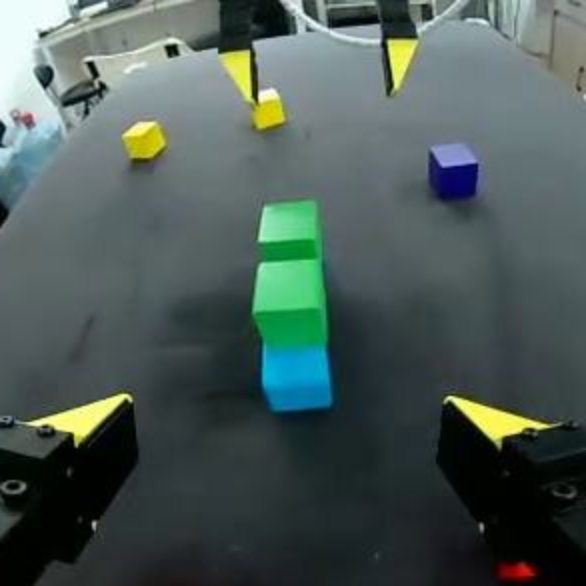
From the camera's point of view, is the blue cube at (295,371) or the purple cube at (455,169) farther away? The purple cube is the more distant one.
